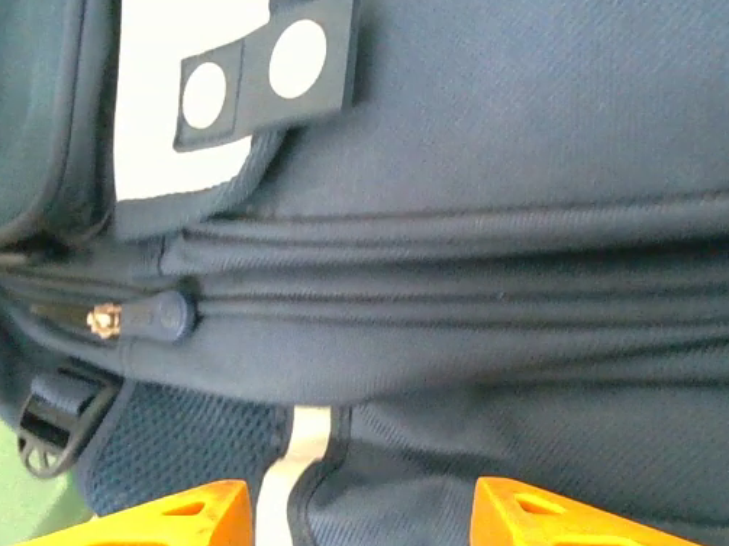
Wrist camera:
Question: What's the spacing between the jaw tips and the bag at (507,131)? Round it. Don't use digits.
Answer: seven centimetres

